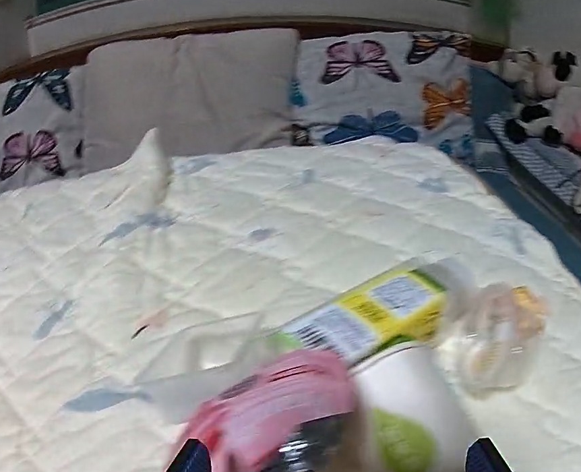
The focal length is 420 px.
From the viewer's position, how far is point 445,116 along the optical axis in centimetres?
115.8

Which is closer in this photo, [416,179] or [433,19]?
[416,179]

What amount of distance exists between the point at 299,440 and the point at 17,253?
0.40m

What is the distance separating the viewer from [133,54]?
1.03 m

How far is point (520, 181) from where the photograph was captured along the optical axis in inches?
48.42

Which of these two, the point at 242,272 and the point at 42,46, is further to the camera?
the point at 42,46

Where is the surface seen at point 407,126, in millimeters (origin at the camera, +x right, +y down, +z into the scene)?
(323, -327, 1139)

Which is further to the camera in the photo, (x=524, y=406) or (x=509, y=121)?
(x=509, y=121)

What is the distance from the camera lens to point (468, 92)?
119.2cm

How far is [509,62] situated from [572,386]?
1.33m

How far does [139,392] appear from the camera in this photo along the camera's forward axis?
0.24 m

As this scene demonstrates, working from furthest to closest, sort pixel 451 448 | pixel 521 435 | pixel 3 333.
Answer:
pixel 3 333 > pixel 521 435 > pixel 451 448

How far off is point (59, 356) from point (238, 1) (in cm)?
181.6

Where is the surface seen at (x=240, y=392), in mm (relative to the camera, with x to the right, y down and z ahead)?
(-21, 61, 156)

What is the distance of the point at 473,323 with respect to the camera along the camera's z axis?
0.811 feet

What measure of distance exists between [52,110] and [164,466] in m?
1.13

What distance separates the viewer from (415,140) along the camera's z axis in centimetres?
115.6

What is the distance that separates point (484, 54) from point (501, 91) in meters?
0.15

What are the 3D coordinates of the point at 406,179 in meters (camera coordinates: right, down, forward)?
(0.138, -0.072, 0.489)

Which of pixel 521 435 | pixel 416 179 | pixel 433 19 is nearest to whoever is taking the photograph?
pixel 521 435

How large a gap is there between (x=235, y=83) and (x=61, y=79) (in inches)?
19.76

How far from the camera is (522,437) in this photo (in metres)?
0.20

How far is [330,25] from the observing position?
1212 millimetres
